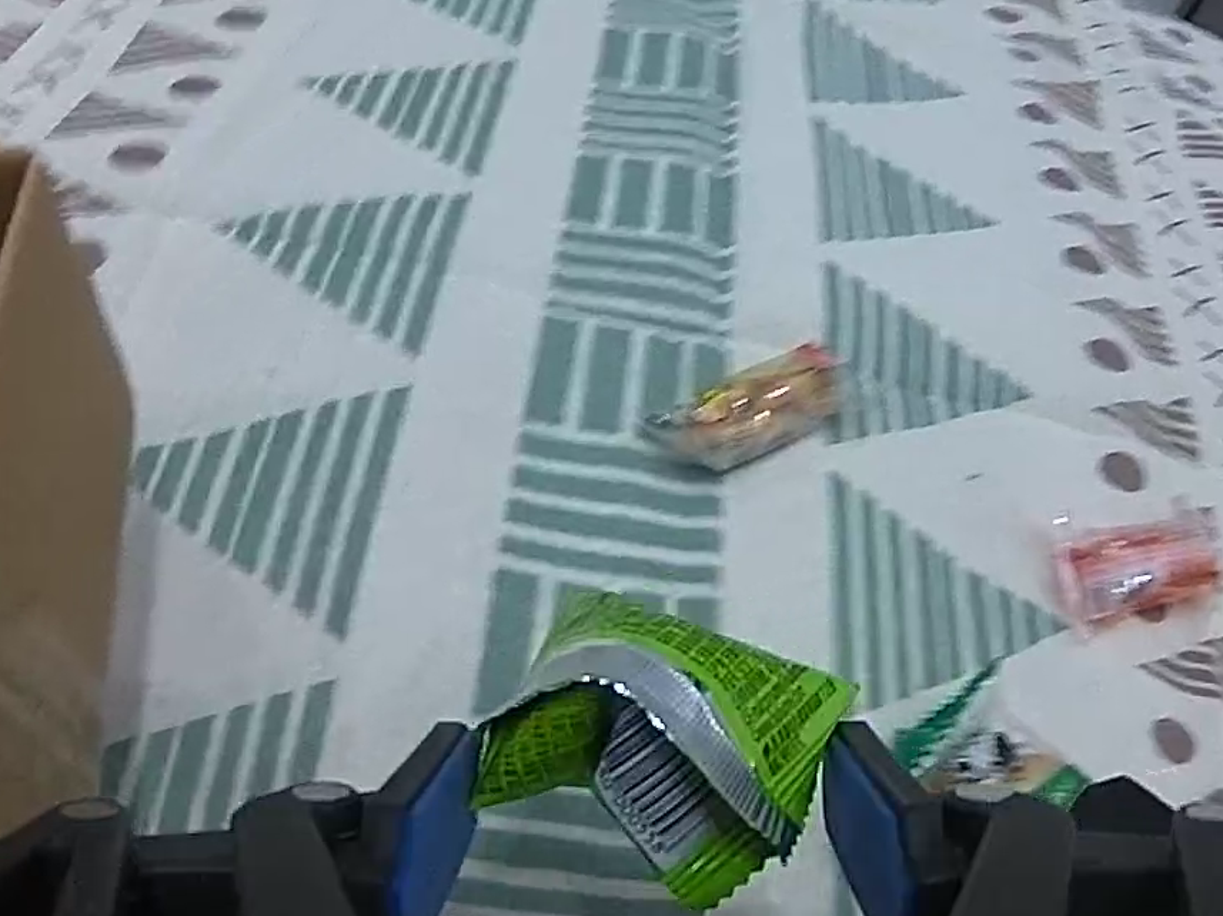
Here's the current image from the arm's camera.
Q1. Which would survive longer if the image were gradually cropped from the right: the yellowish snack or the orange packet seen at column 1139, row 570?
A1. The yellowish snack.

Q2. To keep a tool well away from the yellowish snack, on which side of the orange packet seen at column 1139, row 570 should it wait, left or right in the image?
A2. Right.

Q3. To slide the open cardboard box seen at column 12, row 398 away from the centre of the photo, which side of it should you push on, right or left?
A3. Right.

